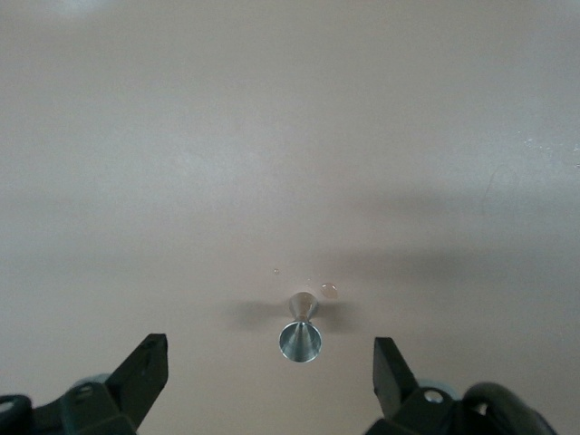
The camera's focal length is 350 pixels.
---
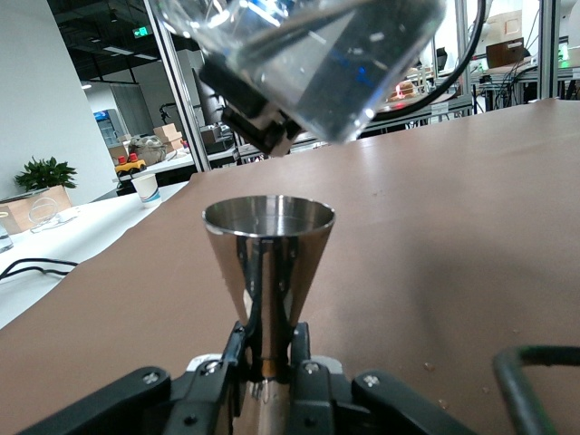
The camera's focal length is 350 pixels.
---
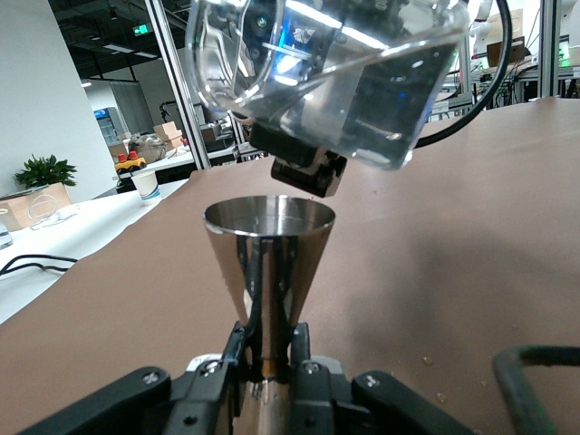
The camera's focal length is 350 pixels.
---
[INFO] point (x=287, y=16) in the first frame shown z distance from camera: 46.7 centimeters
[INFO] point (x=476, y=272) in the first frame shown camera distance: 48.5 centimeters
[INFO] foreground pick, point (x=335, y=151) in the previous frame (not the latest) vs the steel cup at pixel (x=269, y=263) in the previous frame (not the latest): the steel cup at pixel (x=269, y=263) in the previous frame (not the latest)
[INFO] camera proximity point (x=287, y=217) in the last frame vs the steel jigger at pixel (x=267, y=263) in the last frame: the steel jigger at pixel (x=267, y=263) in the last frame
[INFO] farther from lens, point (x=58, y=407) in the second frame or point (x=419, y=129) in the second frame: point (x=419, y=129) in the second frame
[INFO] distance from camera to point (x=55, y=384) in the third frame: 31.7 centimeters
